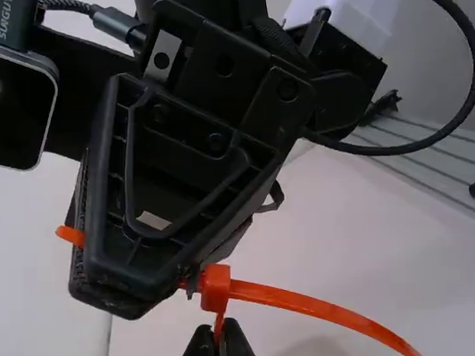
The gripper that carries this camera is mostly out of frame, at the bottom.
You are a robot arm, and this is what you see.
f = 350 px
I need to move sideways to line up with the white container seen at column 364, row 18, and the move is 0.095 meters right.
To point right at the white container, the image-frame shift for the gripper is up.
